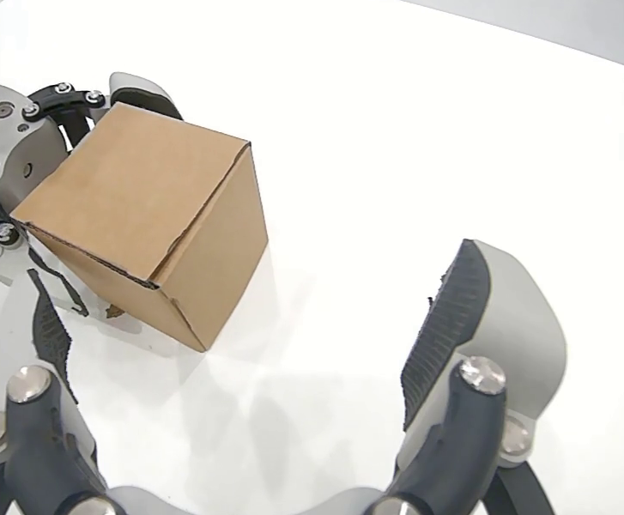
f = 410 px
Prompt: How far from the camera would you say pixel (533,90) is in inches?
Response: 12.2in

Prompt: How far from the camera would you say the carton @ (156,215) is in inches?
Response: 6.5in

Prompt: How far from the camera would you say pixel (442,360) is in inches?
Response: 3.4in

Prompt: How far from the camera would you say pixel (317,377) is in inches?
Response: 8.5in

